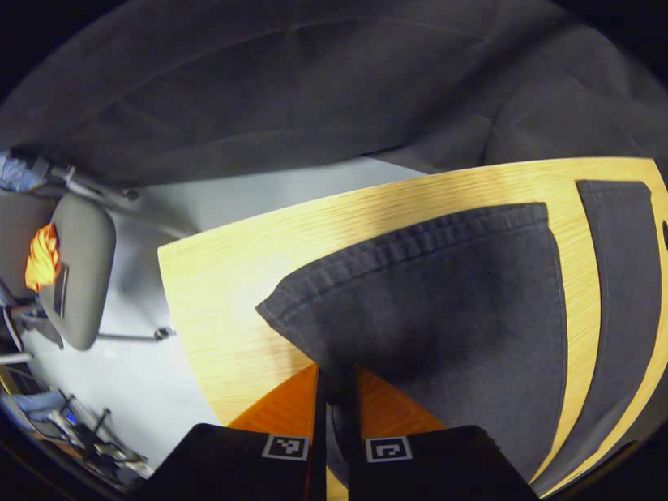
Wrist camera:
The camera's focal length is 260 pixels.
How far away does the point at [173, 233] sit from the point where this was shot?
approx. 40.7 inches
What's the camera's distance to the point at [470, 220]?
approx. 6.1 inches
Depth of the point at [395, 241] from the viewer?
approx. 6.1 inches
Estimate the distance between the camera and the point at [244, 337].
approx. 6.2 inches
How far from the camera would you say the point at [338, 259] is?
approx. 6.0 inches
Need depth of the point at [133, 305] from the camera.
approx. 41.3 inches
Is distance camera to the point at [428, 292] smaller than 3 inches?
nope
